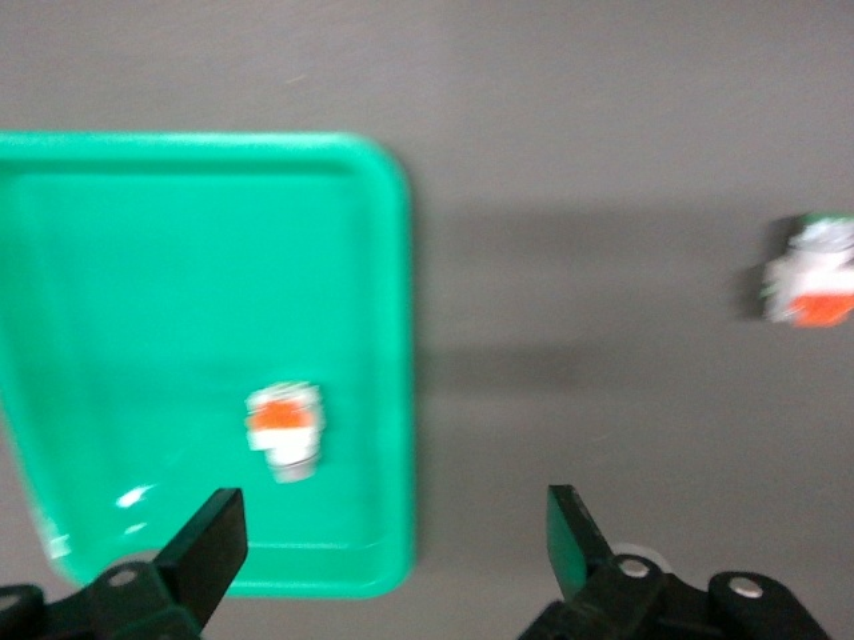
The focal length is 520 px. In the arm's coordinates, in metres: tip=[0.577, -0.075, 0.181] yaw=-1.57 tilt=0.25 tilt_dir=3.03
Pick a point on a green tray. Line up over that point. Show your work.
Green tray: at (184, 272)
Spot straight below the gripper: (422, 325)
Offset right in the image ≈ -0.151 m
Offset up in the image ≈ 0.039 m
Image right, in the arm's axes = (cos(yaw), sin(yaw)) = (cos(-1.57), sin(-1.57)) = (0.001, -1.000)
Image up, in the arm's axes = (-sin(yaw), cos(yaw)) = (1.000, 0.001)
Move = offset right × image right + offset up × image up = -0.151 × (0.001, -1.000) + 0.039 × (1.000, 0.001) = (0.039, 0.151) m
New position = tip + move = (0.577, -0.075) + (0.039, 0.151) = (0.616, 0.076) m
Distance to move = √(0.039² + 0.151²) = 0.156 m
Lined up before moving (within 0.02 m)? 0.156 ≥ 0.02, so no
